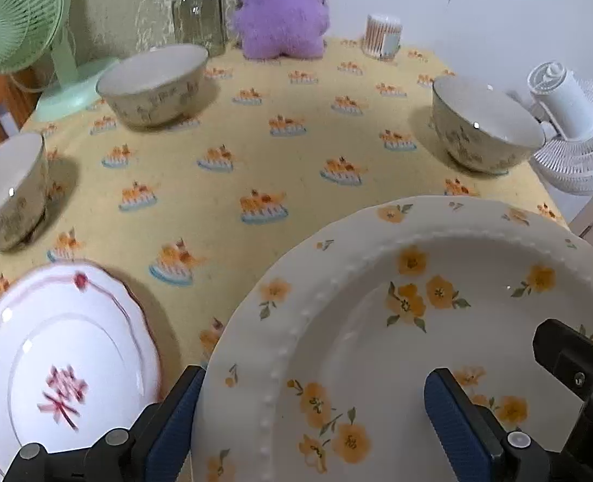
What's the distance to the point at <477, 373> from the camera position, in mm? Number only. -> 121
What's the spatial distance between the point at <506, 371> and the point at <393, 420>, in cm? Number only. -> 5.8
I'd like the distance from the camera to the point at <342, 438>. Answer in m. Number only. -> 0.104
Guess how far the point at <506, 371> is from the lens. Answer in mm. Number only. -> 118
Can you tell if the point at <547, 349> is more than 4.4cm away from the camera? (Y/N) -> Y
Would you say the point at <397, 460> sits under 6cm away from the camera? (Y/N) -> N
